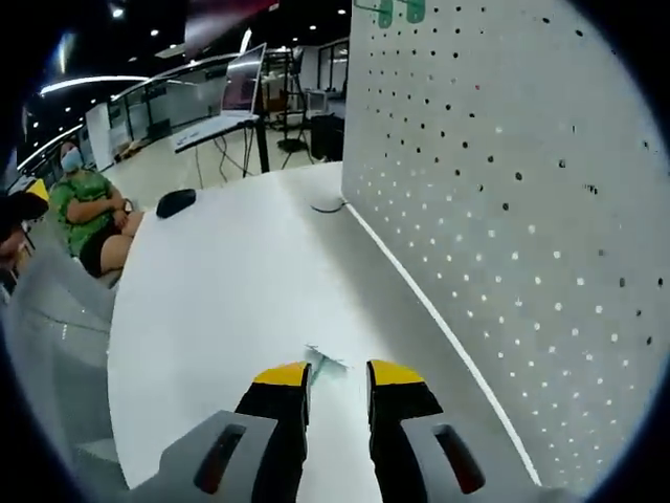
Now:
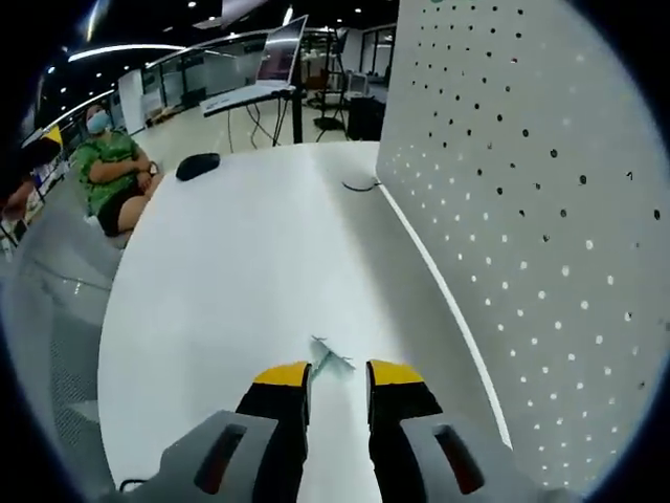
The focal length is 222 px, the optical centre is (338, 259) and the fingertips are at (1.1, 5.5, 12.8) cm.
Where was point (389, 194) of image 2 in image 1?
[356, 212]
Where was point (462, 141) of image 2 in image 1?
[414, 158]
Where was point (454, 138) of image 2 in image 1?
[407, 156]
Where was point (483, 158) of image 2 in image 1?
[433, 172]
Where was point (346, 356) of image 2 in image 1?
[341, 359]
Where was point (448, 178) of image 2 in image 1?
[405, 192]
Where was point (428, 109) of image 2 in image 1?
[381, 132]
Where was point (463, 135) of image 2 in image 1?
[414, 153]
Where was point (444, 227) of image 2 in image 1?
[407, 236]
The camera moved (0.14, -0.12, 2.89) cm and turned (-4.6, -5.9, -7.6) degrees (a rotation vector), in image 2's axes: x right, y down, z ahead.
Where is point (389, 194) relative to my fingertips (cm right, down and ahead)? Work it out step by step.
In image 1: (356, 212)
Lens distortion: small
Without the rotation = (356, 212) rotated by (4.6, 5.9, 7.6) degrees = (387, 197)
Parallax in y = 197 − 194 = 3 px, too small to triangulate
Depth ≈ 31.2 cm
Right of the camera ≈ 7.6 cm
Down from the camera ≈ -9.6 cm
Offset = (right, down, depth) − fingertips = (7.6, -9.6, 31.2) − (1.1, 5.5, 12.8) = (6.5, -15.1, 18.4) cm
Would the fingertips close on that exact spot? no
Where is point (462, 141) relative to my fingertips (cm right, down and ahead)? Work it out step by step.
In image 1: (414, 158)
Lens distortion: too large to triangulate
Depth ≈ 15.2 cm
Right of the camera ≈ 10.8 cm
Down from the camera ≈ -10.3 cm
Offset = (right, down, depth) − fingertips = (10.8, -10.3, 15.2) − (1.1, 5.5, 12.8) = (9.7, -15.8, 2.4) cm
Would the fingertips close on that exact spot? no
